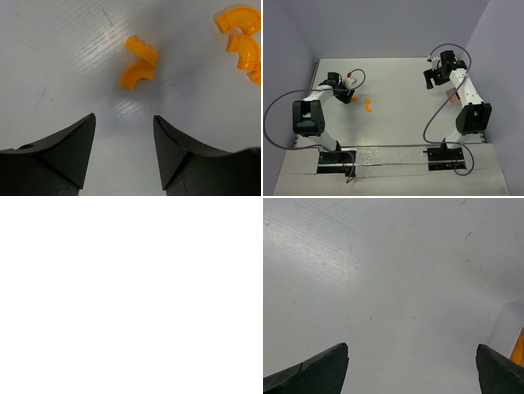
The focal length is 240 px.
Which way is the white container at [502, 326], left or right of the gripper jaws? Right, as far as I can tell.
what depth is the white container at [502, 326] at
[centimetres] 29.4 centimeters, roughly.
